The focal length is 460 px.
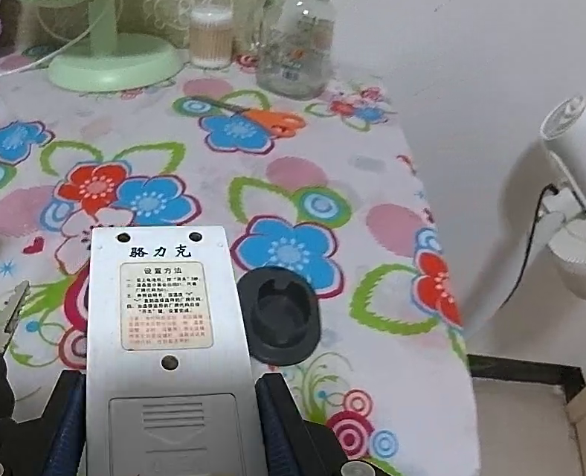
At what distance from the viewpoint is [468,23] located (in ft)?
1.94

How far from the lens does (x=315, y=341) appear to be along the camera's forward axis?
269 millimetres

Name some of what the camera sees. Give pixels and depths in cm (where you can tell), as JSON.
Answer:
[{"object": "black round lid", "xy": [280, 314], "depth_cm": 27.5}, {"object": "glass jar", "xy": [299, 35]}, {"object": "flowered tablecloth", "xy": [176, 176], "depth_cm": 37.3}, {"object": "white remote control", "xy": [172, 392], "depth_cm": 10.9}, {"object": "cotton-swab tub", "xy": [211, 36], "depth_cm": 54.1}]

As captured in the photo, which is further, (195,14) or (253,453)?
(195,14)

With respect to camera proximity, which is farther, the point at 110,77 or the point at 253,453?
the point at 110,77

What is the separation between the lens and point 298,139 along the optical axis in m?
0.45

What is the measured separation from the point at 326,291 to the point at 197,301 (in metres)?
0.19

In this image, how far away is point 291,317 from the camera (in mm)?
274

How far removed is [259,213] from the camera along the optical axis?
355mm

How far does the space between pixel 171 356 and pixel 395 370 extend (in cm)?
18.9

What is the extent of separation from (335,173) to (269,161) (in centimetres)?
6.1

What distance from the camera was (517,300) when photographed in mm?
991

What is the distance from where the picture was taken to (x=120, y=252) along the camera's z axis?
134 mm

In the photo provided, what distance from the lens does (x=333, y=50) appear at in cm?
63.0

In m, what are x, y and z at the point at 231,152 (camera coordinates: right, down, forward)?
(-0.054, -0.078, 0.413)

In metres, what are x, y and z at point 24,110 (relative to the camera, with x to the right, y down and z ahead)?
(-0.289, -0.149, 0.431)

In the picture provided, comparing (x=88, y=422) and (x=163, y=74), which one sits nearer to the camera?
(x=88, y=422)

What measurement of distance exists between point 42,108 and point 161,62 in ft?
0.52
